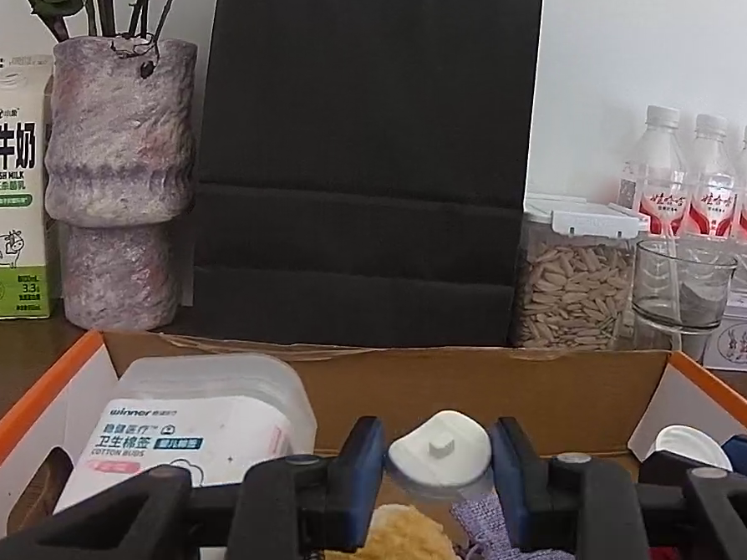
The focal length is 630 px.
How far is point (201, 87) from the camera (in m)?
0.493
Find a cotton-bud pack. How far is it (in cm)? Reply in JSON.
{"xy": [186, 439], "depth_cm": 15.0}
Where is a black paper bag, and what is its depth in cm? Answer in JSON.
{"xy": [366, 138], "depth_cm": 45.5}
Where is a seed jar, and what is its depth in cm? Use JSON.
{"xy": [575, 280], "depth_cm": 50.7}
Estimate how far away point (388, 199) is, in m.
0.467
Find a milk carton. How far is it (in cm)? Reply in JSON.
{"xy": [11, 196], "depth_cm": 43.8}
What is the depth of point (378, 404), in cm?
32.5
